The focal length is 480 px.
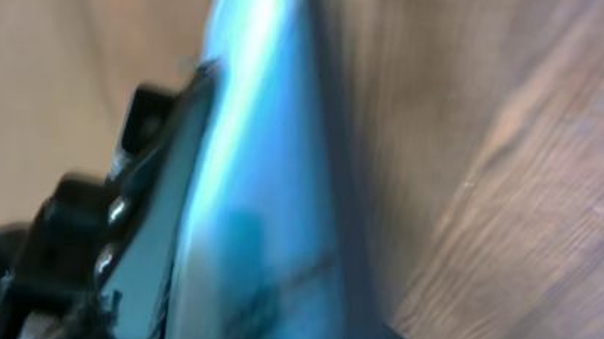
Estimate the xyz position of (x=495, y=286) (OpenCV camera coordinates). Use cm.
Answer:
(12.7, 7.8, 34.1)

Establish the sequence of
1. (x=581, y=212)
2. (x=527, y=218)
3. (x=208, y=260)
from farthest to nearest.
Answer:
1. (x=527, y=218)
2. (x=581, y=212)
3. (x=208, y=260)

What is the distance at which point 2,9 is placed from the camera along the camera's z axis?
37.3 centimetres

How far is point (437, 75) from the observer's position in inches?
10.77

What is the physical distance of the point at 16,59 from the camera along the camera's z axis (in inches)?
16.05

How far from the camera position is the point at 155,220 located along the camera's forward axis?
12.5cm

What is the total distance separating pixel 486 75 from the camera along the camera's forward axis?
0.846 ft

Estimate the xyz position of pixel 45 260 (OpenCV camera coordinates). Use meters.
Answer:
(-0.090, 0.032, 0.159)

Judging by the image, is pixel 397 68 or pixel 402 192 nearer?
pixel 397 68

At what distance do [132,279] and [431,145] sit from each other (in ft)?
0.725

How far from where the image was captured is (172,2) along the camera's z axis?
367mm

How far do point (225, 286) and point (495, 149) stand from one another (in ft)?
0.683

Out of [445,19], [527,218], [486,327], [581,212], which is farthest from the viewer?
[486,327]

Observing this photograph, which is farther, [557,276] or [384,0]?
[557,276]

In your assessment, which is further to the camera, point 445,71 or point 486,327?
point 486,327

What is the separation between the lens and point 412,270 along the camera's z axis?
38.2cm

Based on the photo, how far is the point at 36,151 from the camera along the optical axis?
1.564ft

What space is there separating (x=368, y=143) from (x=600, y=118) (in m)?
0.132

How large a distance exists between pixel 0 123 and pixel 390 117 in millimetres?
363

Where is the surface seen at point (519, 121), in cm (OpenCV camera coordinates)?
(11.1, -2.5, 26.3)

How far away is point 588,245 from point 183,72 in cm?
31.7

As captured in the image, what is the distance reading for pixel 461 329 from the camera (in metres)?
0.388

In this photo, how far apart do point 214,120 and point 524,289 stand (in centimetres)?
27.5
